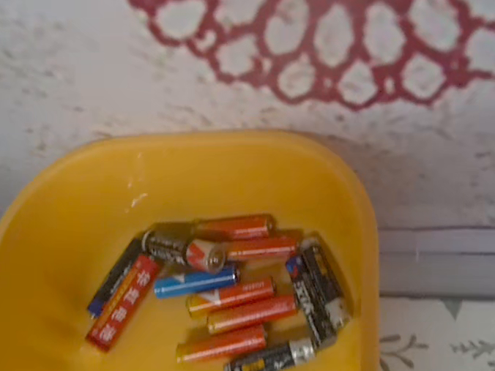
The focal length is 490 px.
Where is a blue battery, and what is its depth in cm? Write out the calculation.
Position in the image: (176, 285)
Edges: (153, 289), (237, 275)
Span in pixels = √((237 − 153)² + (289 − 275)²) = 85 px
Real span ≈ 4.4 cm
Depth = focal length × real span ÷ span in pixels = 490 × 4.4 ÷ 85 = 25.4 cm
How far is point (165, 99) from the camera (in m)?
0.20
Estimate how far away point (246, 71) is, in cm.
18.2
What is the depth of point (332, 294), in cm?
23.6
